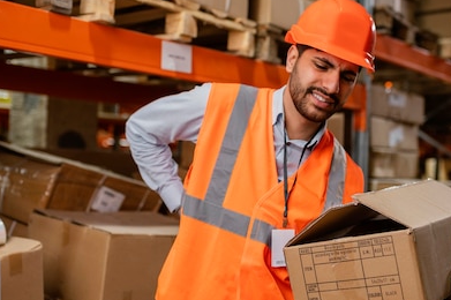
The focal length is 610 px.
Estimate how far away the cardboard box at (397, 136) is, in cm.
458.6
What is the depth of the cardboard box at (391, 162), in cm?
461.7
